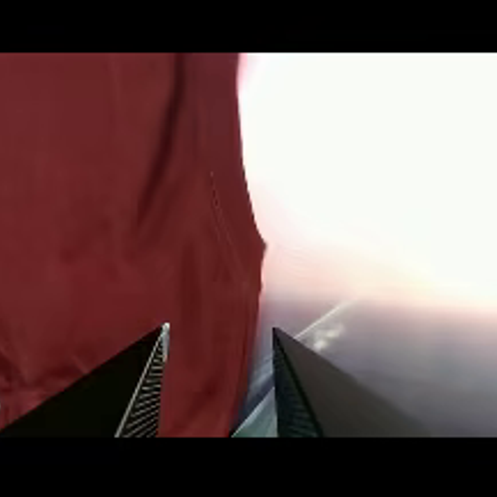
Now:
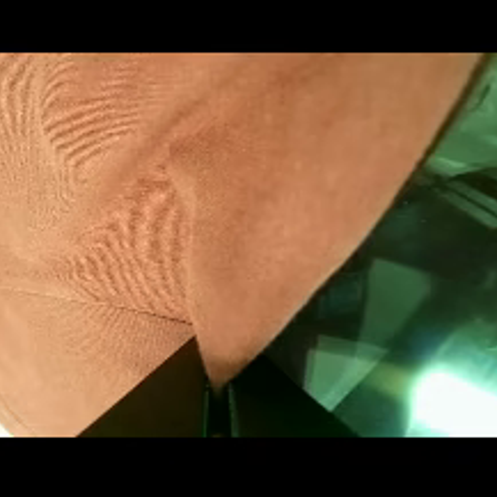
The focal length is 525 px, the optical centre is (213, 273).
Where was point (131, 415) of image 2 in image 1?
on the gripper
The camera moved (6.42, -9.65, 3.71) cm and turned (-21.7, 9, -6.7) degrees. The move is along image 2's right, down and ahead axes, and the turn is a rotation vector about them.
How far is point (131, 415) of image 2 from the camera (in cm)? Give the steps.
Match in image 1: it moves with the camera, so can't triangulate
Estimated depth ≈ 13.0 cm
